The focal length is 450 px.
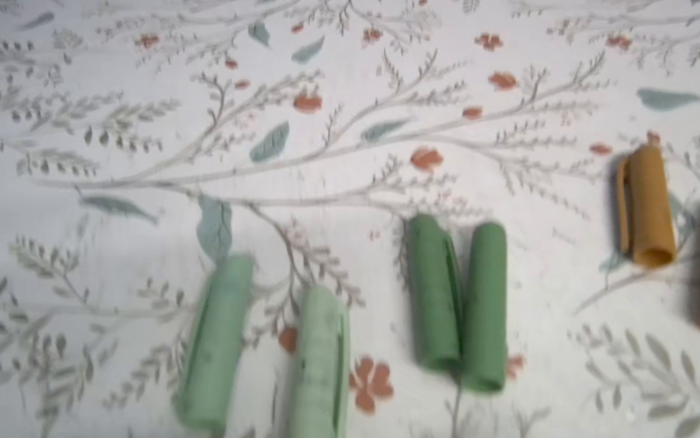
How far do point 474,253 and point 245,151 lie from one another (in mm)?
119

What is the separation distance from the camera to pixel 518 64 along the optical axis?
255 millimetres

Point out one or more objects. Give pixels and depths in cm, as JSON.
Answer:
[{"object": "green caps", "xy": [485, 301], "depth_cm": 14.2}]

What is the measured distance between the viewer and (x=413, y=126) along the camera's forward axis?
225 mm

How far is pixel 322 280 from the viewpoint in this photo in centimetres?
16.9

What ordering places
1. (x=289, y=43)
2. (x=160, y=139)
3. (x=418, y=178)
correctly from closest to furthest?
(x=418, y=178)
(x=160, y=139)
(x=289, y=43)

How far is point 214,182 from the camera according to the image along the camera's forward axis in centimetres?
20.6

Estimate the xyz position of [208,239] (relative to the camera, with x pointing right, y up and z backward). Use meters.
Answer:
(-0.057, -0.008, -0.185)

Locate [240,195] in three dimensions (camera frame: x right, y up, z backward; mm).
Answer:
(-48, 9, -200)

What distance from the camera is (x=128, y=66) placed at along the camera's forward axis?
0.904ft

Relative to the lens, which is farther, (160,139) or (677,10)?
(677,10)

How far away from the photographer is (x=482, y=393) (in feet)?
0.438

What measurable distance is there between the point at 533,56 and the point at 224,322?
0.714ft

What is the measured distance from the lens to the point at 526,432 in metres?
0.128

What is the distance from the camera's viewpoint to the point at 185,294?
16.8cm

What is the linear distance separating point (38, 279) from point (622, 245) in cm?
22.4

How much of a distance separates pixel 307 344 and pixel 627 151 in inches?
6.56

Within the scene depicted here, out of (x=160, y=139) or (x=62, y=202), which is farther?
(x=160, y=139)
